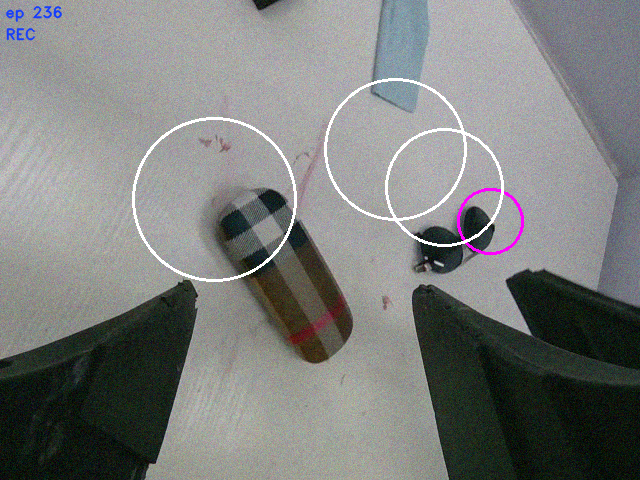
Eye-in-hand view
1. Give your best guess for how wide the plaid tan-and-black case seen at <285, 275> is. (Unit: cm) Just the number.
6.1
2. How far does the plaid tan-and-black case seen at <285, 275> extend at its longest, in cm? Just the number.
15.5
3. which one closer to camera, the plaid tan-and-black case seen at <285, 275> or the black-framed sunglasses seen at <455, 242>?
plaid tan-and-black case
